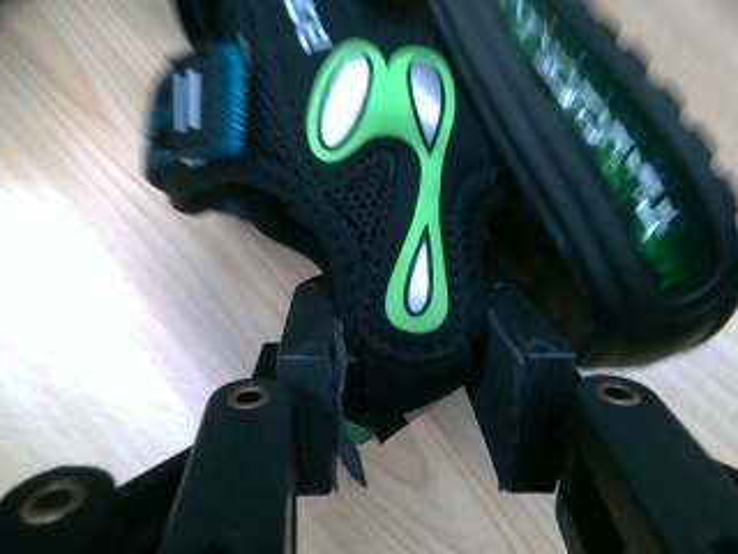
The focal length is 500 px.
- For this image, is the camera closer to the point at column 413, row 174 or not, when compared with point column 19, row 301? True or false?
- True.
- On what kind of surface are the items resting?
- They are resting on a light surface with a wood-grain appearance.
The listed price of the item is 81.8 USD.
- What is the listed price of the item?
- 81.8 USD
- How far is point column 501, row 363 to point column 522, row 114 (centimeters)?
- 4.0 cm.
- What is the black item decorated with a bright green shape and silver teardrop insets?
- It appears to be a sandal.
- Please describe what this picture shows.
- A black gripper is closed around part of a black sandal with bright green and silver decoration, with a dark sole bearing a shiny green panel beside it.
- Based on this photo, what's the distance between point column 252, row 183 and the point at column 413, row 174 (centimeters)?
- 2.7 cm.
